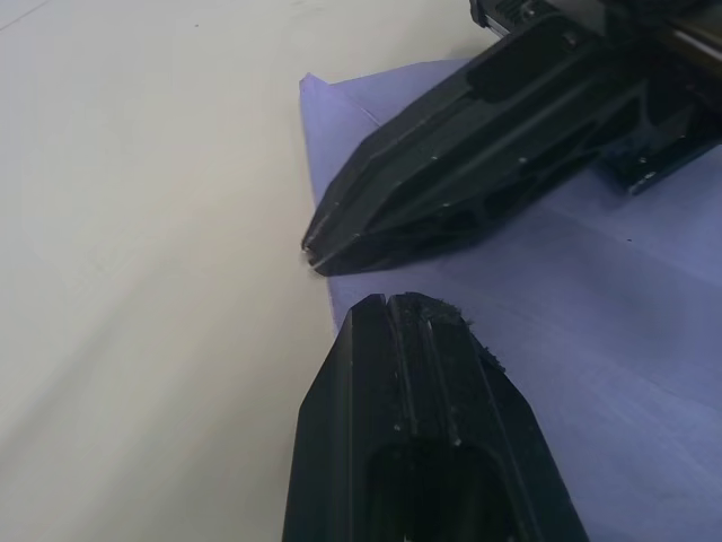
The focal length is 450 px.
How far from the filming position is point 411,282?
0.10 meters

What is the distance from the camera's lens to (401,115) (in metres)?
0.09

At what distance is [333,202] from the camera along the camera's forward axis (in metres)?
0.09

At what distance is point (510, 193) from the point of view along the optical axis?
0.272 ft

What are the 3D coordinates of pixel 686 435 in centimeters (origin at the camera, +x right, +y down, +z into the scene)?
(5.7, 2.9, 7.7)

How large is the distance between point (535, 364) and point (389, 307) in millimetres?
33

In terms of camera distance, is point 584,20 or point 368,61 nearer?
point 584,20

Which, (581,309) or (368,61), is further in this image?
(368,61)

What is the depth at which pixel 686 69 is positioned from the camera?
0.241ft

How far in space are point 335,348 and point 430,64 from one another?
0.10 meters

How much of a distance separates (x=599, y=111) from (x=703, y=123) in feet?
0.10

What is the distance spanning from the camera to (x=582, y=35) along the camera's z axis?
0.08m

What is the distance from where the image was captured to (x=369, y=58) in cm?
13.5

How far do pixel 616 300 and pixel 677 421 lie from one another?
25 mm

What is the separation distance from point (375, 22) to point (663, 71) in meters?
0.09

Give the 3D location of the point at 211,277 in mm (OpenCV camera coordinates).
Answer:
(-35, 2, 105)

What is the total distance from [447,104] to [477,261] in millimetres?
35

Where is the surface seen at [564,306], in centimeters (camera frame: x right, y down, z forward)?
(4.2, 0.8, 9.2)

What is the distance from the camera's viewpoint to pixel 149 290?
10.5cm

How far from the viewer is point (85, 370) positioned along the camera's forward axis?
97mm
